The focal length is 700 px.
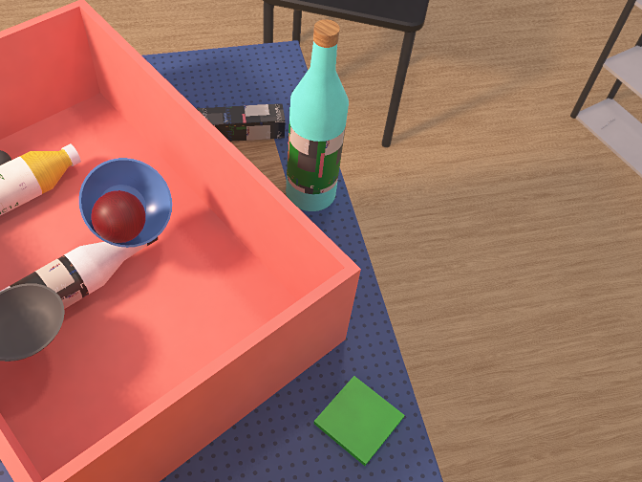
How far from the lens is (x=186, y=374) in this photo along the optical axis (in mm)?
873

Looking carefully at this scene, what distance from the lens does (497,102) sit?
2.308 metres

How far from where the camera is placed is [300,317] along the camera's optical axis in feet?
2.482

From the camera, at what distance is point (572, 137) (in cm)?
224.1

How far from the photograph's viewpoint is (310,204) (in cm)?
102.6

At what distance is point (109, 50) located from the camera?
1.009m

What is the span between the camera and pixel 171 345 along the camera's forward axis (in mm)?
894

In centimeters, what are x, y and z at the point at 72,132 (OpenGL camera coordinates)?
(-38.9, 17.0, -109.2)

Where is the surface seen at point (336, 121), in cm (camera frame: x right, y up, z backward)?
(2.0, 15.3, -90.0)

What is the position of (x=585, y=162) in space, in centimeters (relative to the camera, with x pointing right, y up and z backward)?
(82.1, 24.5, -218.1)

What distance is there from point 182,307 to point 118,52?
1.221ft

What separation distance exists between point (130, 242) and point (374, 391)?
1.214ft

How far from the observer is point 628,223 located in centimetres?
205.0

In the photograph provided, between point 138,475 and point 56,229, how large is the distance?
1.320 ft

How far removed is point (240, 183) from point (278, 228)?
0.258 feet

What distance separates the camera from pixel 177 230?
999 millimetres

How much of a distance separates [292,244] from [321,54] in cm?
23.1
